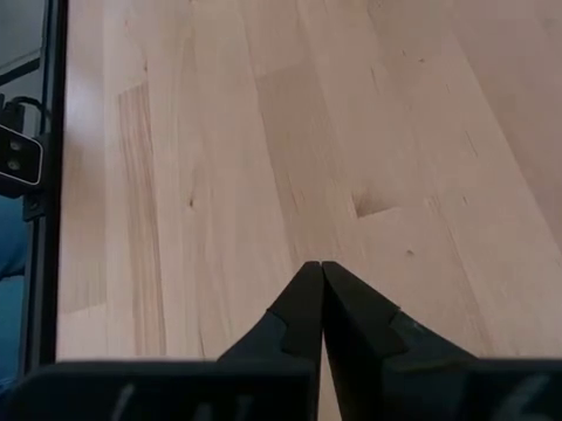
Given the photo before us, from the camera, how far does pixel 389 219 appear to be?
224mm

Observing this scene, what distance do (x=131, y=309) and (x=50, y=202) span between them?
130 mm

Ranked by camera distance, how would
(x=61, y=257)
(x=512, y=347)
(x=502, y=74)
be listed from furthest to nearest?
(x=61, y=257) → (x=502, y=74) → (x=512, y=347)

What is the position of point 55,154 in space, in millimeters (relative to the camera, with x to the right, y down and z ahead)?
(-200, -49, 338)

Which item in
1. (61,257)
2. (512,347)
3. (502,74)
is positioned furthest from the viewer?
(61,257)

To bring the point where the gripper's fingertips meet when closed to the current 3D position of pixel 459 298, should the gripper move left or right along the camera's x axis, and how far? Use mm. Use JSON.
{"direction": "right", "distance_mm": 83}

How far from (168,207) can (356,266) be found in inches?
5.71

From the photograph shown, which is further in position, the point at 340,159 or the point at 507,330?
the point at 340,159

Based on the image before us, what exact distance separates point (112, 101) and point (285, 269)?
227mm

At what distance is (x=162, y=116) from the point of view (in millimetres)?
312

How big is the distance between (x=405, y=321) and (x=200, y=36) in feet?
1.05

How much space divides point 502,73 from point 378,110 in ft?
0.25

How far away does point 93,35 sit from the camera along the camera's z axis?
1.239 ft

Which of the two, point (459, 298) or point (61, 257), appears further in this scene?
point (61, 257)

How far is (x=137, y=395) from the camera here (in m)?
0.04

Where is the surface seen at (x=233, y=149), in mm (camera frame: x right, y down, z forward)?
(-34, -45, 277)

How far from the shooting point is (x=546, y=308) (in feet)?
0.61

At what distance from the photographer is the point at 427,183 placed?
223 millimetres

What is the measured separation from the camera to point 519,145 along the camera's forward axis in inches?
8.37

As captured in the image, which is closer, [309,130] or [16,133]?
[309,130]

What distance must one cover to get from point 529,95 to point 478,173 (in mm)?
58

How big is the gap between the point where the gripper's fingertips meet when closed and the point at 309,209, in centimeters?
13.6

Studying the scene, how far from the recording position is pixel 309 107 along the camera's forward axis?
26.7cm

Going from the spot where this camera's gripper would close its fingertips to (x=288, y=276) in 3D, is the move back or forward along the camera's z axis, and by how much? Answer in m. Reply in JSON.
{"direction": "forward", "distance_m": 0.125}

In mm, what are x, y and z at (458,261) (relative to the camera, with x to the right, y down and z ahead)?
(98, 28, 205)

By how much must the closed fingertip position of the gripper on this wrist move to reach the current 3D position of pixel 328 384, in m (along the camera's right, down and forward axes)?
(0.014, 0.077, 0.098)

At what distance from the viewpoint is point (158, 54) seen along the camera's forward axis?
13.26 inches
